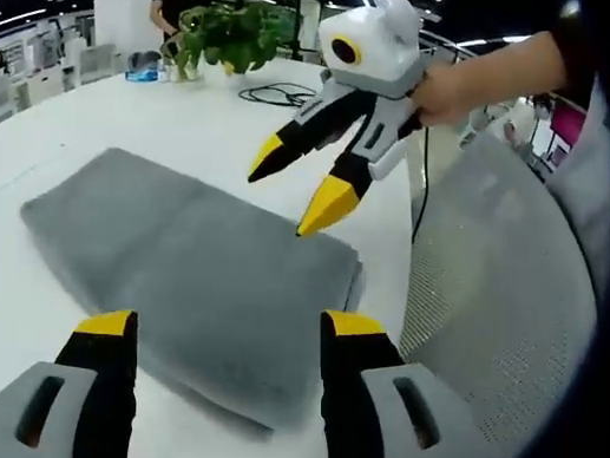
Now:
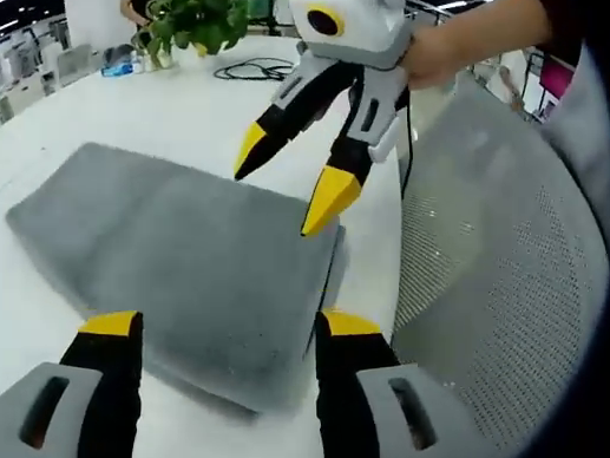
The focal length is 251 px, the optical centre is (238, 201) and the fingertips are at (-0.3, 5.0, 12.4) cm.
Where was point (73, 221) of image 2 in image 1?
[94, 225]
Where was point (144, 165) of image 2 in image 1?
[168, 178]
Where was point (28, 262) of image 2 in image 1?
[41, 260]
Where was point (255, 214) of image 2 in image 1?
[273, 235]
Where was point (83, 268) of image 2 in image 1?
[100, 272]
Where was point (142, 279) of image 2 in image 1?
[160, 290]
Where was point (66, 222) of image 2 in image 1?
[87, 225]
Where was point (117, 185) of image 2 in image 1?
[140, 194]
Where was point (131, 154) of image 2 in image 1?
[156, 165]
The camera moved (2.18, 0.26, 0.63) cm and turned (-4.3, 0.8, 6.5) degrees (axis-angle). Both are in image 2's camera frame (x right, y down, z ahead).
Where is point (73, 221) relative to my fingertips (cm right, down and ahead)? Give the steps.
Match in image 1: (94, 225)
Lens distortion: too large to triangulate
Depth ~ 22.1 cm
Right of the camera ~ -17.3 cm
Down from the camera ~ 2.1 cm
From the fingertips = (right, down, depth) - fingertips = (-17.3, 2.1, 22.1) - (-0.3, 5.0, 12.4) = (-17.0, -2.9, 9.7) cm
Between the fingers? no
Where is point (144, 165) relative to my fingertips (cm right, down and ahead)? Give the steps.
Match in image 1: (168, 178)
Lens distortion: too large to triangulate
Depth ~ 28.1 cm
Right of the camera ~ -11.2 cm
Down from the camera ~ -4.2 cm
From the fingertips = (right, down, depth) - fingertips = (-11.2, -4.2, 28.1) - (-0.3, 5.0, 12.4) = (-10.9, -9.2, 15.7) cm
Between the fingers? no
